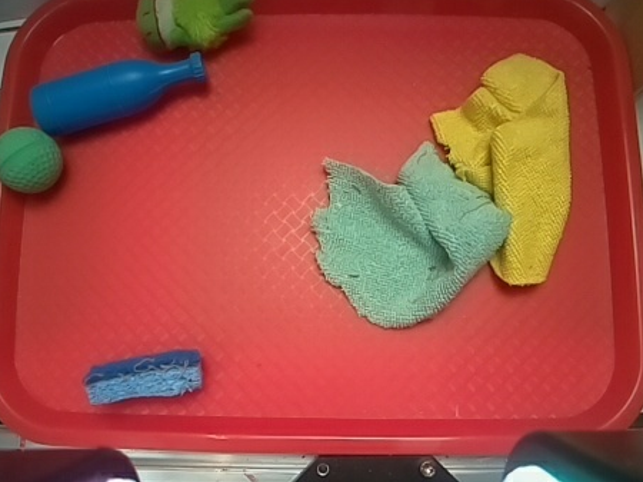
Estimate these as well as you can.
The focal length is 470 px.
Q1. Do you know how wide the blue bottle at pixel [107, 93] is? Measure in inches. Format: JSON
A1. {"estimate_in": 1.3}

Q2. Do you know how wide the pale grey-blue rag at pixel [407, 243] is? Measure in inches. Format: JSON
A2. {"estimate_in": 4.3}

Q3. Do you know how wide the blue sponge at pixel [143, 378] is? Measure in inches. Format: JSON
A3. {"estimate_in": 0.9}

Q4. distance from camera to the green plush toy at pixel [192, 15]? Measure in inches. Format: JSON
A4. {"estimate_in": 11.2}

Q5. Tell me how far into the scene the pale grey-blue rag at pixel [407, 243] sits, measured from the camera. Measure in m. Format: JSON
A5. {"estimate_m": 0.280}

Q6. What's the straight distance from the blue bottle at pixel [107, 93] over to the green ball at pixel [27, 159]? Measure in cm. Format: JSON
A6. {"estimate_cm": 6.3}

